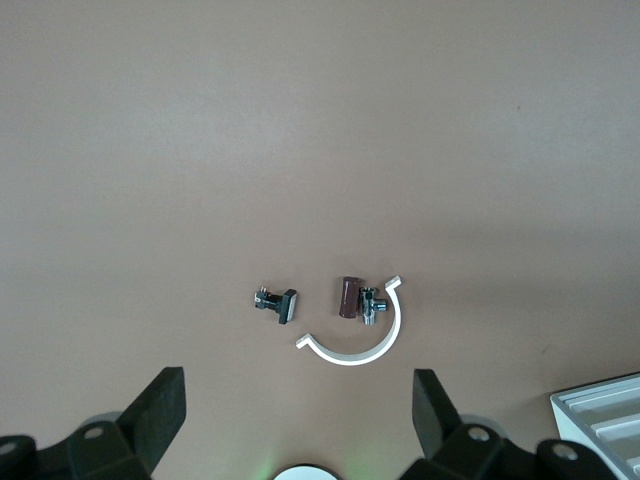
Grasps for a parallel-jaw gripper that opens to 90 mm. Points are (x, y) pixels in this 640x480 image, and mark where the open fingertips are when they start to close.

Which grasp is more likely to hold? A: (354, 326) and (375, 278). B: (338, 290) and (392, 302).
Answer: A

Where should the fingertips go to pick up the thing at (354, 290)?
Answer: [[355, 322], [369, 282]]

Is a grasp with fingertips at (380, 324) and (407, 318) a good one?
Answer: Yes

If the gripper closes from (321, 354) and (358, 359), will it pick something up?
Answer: No

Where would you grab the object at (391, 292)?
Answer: [[369, 338], [382, 360]]

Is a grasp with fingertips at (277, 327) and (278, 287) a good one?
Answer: Yes

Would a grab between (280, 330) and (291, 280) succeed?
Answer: Yes

